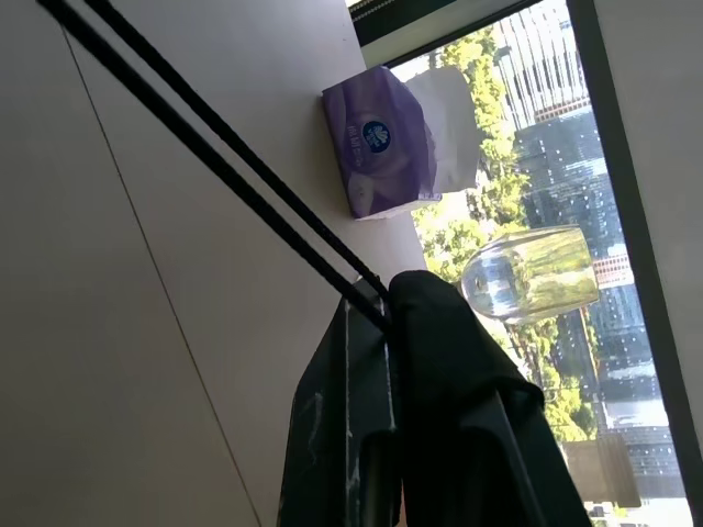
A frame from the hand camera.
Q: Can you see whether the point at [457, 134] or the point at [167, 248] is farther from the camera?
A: the point at [457, 134]
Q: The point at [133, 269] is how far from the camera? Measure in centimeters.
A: 18.1 cm
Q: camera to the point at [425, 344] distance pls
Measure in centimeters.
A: 6.4 cm
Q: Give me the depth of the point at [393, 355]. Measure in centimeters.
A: 6.7 cm
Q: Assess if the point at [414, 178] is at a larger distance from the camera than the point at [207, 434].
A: yes
